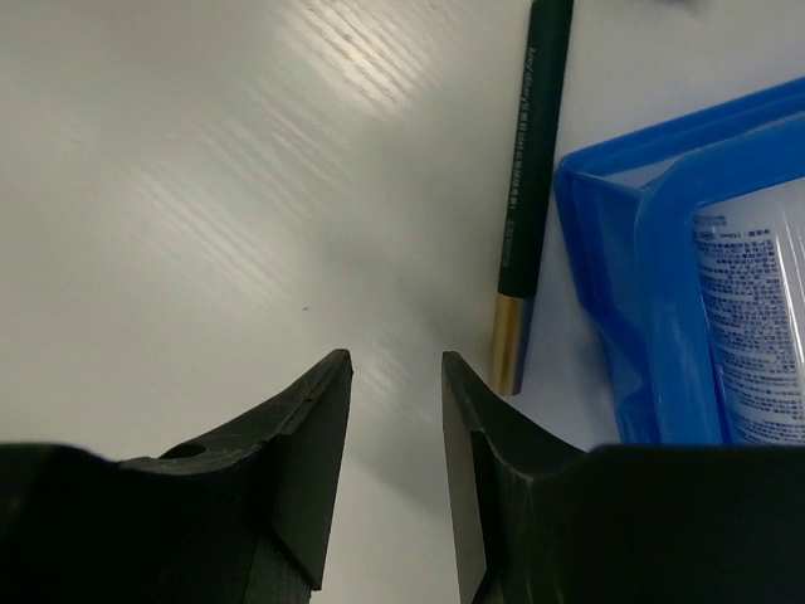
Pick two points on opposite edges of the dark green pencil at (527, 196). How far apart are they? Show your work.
True size: about 1.3 cm
Edges: (509, 194), (549, 199)
Size in pixels = sqrt((549 - 509)^2 + (199 - 194)^2) = 40 px
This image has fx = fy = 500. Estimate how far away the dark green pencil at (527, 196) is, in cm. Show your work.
Distance = focal length * true size / size in pixels = 500 * 1.3 / 40 = 16.2 cm
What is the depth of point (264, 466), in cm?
7.0
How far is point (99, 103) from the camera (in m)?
0.162
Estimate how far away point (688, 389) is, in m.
0.103
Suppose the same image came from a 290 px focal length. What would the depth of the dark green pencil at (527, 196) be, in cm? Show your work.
Distance = focal length * true size / size in pixels = 290 * 1.3 / 40 = 9.4 cm
